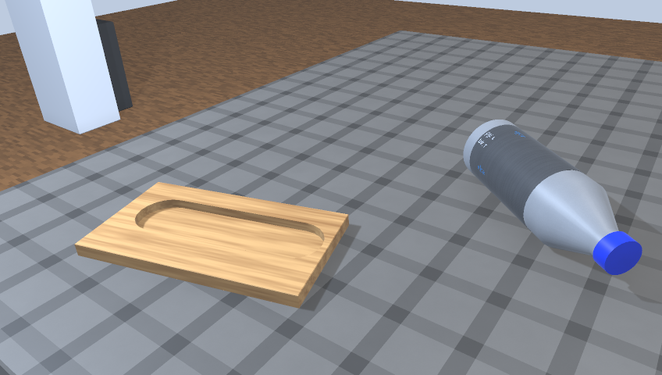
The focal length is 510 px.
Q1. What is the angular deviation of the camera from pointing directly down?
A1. 61°

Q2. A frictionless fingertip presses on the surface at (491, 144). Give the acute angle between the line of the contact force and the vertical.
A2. 44°

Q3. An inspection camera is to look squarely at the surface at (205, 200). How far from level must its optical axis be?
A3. 89°

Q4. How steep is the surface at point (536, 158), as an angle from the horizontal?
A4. 16°

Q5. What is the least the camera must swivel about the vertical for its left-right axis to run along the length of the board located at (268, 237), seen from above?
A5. 20°

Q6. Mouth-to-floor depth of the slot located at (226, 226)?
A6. 0.9cm

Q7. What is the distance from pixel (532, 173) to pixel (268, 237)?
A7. 23.5cm

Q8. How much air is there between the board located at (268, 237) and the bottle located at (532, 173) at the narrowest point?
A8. 13.8cm

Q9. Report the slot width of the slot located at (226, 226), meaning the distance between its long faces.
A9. 5.3cm

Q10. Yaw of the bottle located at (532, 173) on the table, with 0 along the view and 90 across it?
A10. 12°

